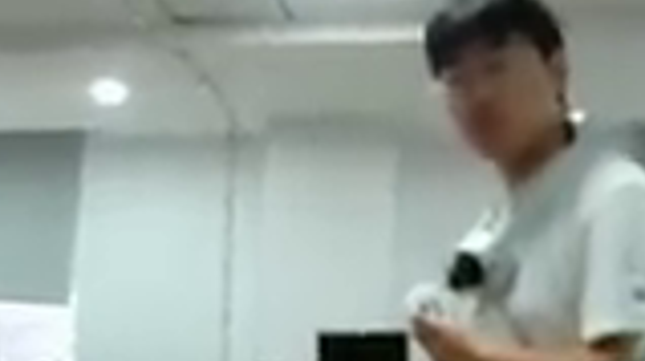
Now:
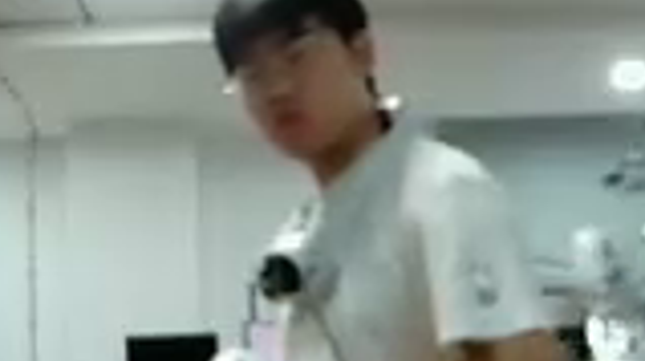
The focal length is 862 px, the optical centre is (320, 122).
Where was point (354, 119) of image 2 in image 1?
[545, 128]
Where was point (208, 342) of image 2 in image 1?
[399, 340]
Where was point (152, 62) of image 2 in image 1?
[351, 62]
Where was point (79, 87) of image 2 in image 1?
[279, 84]
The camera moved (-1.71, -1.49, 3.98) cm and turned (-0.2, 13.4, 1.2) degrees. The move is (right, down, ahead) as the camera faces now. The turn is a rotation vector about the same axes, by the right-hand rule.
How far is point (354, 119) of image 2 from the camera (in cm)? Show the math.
In image 1: (545, 128)
Lens distortion: small
With the camera's turn undone = (545, 128) rotated by (0.2, -13.4, -1.2) degrees = (339, 122)
Disparity in x = 339 - 354 = -15 px
Pixels from centre = 339 - 320 = 19 px
Depth = (focal length × move right - pixels from centre × move ahead) / disparity = (862 × (-1.71) - 19 × 3.98) / (-15) = (-1474.02 - 75.62) / (-15) = -1549.64 / (-15) = 103.3 cm
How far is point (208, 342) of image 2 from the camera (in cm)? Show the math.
In image 1: (399, 340)
Lens distortion: too large to triangulate
Depth by eye ≈ 448.1 cm
